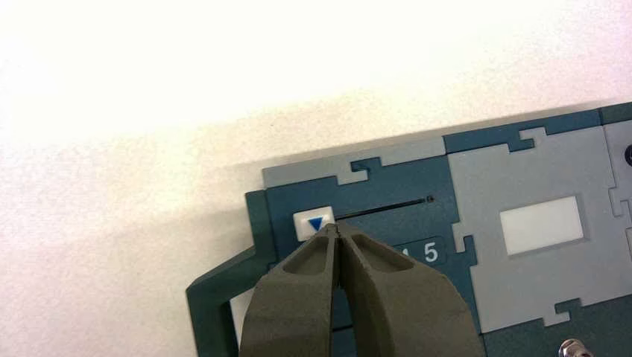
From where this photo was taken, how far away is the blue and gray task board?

around 180 millimeters

